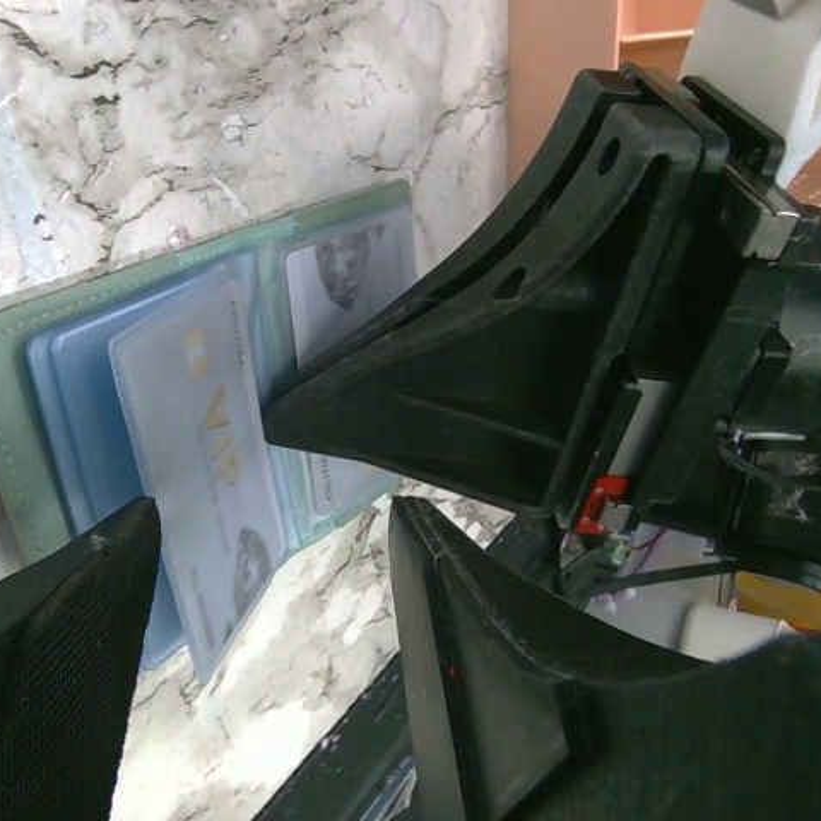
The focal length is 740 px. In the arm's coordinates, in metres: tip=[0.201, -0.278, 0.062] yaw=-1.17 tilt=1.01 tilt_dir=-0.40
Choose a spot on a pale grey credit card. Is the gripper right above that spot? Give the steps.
Pale grey credit card: at (183, 354)
Spot straight below the gripper: (149, 472)
Offset right in the picture ≈ 0.013 m
Offset up in the picture ≈ 0.026 m
Picture right, in the arm's axes = (cos(yaw), sin(yaw)) = (cos(-1.17), sin(-1.17)) = (0.390, -0.921)
Picture up, in the arm's axes = (-sin(yaw), cos(yaw)) = (0.921, 0.390)
Move = offset right * picture right + offset up * picture up = 0.013 * (0.390, -0.921) + 0.026 * (0.921, 0.390) = (0.029, -0.002) m
Goal = tip + move = (0.201, -0.278) + (0.029, -0.002) = (0.230, -0.280) m
Length of the move = sqrt(0.029^2 + (-0.002)^2) = 0.029 m
Lined up (within 0.02 m)? 0.029 >= 0.02, so no
